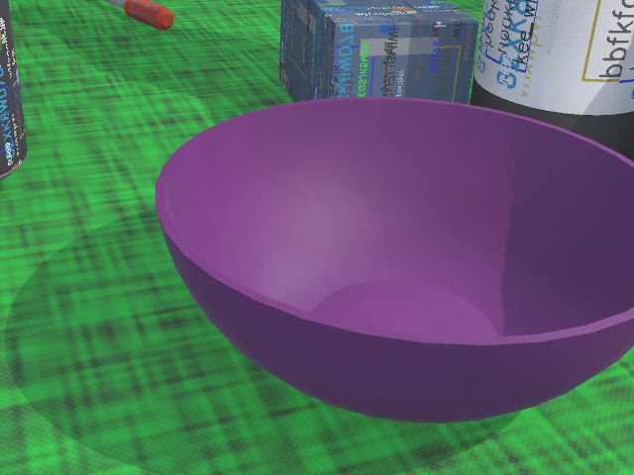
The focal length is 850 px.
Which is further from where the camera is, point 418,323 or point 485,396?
point 418,323

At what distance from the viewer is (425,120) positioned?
344 mm

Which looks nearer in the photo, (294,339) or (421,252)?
(294,339)

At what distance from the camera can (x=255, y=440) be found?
25.5 centimetres

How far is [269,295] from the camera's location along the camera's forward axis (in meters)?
0.307

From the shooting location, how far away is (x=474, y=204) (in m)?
0.341

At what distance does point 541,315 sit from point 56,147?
0.845 feet

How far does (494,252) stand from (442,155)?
0.045 m

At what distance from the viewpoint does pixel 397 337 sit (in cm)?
20.1

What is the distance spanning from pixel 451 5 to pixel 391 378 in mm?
289

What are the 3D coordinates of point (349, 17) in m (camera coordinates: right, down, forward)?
(0.016, -0.108, 0.418)

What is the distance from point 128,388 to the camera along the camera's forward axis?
0.273 metres

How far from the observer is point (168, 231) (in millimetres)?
240

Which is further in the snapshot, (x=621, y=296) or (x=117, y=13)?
(x=117, y=13)

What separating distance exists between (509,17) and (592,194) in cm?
12.0

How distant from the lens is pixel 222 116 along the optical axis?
0.479 m

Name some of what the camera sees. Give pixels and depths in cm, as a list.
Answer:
- bowl (407, 252): 33.9 cm

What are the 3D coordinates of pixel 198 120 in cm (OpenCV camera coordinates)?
(-6.6, -6.5, 47.3)
